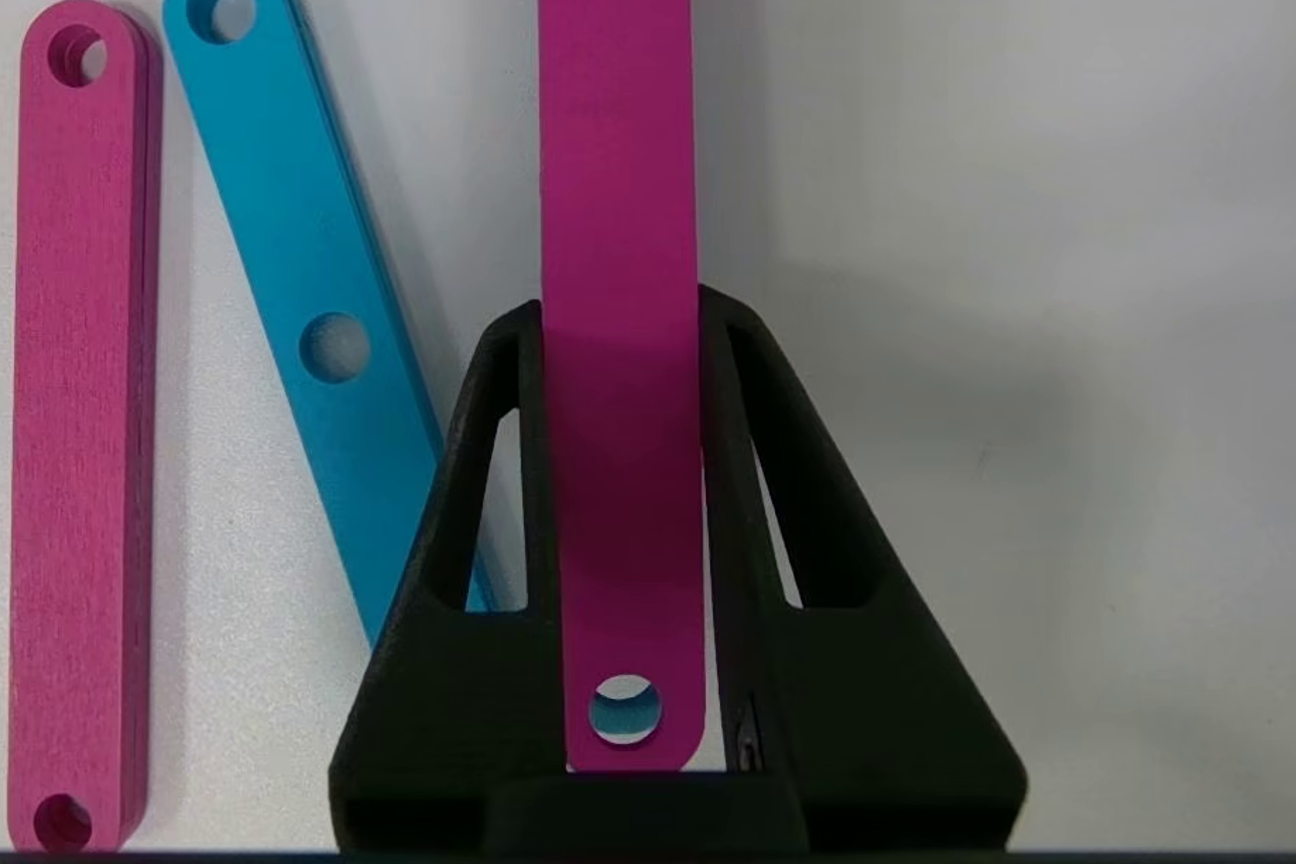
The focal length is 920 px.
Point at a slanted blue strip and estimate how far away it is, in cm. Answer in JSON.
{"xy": [298, 257], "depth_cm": 13.1}
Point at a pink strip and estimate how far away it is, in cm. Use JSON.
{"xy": [78, 412], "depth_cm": 13.4}
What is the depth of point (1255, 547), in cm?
12.5
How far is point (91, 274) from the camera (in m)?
0.133
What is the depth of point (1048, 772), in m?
0.127
